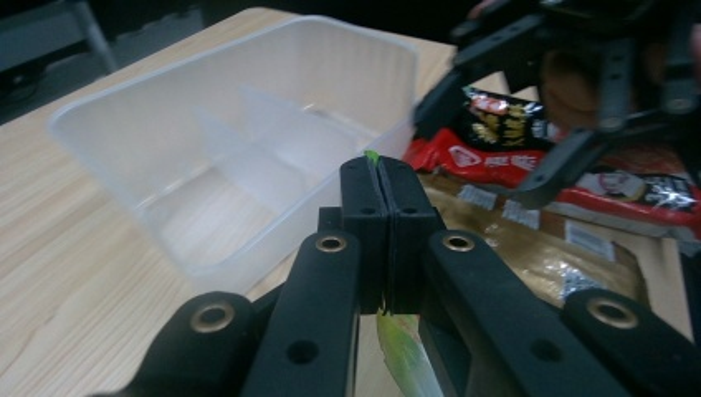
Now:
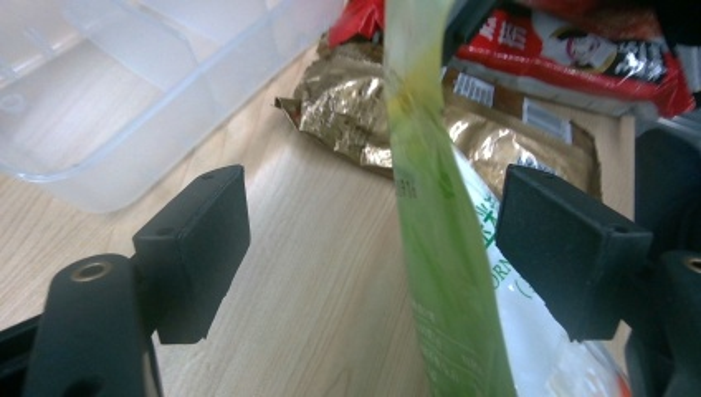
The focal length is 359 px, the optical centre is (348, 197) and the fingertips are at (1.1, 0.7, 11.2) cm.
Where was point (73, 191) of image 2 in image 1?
[209, 284]
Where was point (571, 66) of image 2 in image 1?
[605, 195]
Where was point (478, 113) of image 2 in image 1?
[526, 234]
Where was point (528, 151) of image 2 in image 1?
[573, 266]
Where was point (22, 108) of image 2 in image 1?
[165, 216]
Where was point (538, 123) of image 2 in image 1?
[581, 242]
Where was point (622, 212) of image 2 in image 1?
[678, 327]
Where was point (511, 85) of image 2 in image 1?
[553, 209]
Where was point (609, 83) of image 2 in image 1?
[642, 210]
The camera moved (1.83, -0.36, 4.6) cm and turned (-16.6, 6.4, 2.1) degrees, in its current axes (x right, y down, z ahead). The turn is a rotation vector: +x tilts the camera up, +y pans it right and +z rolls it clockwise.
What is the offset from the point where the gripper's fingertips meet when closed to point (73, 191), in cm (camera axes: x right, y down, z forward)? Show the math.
Match in image 1: (209, 284)
Lens distortion: small
Without the rotation = (209, 284) rotated by (16.6, -6.4, -2.1) degrees = (167, 186)
Disparity in x = 167 - 73 = 94 px
Pixels from centre = 167 - 348 = -181 px
Depth = (focal length * move right - pixels from centre * move ahead) / disparity = (359 * 1.83 - (-181) * 4.6) / 94 = (656.97 - (-832.6)) / 94 = 1489.57 / 94 = 15.8 cm
Right of the camera = (x - centre x) * depth / focal length = (73 - 348) * 15.8 / 359 = -12.1 cm
Down from the camera = (y - centre y) * depth / focal length = (191 - 197) * 15.8 / 359 = -0.3 cm
Offset = (right, down, depth) - fingertips = (-12.1, -0.3, 15.8) - (1.1, 0.7, 11.2) = (-13.2, -1.0, 4.6) cm
Between the fingers? no
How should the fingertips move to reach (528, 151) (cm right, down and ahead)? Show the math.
Match in image 1: (573, 266)
Lens distortion: small
Without the rotation = (573, 266) rotated by (16.6, -6.4, -2.1) degrees = (519, 153)
Disparity in x = 519 - 528 = -9 px, too small to triangulate
Depth by eye ≈ 20.3 cm
Right of the camera = (x - centre x) * depth / focal length = (528 - 348) * 20.3 / 359 = 10.2 cm
Down from the camera = (y - centre y) * depth / focal length = (151 - 197) * 20.3 / 359 = -2.6 cm
Offset = (right, down, depth) - fingertips = (10.2, -2.6, 20.3) - (1.1, 0.7, 11.2) = (9.1, -3.3, 9.1) cm
Between the fingers? no
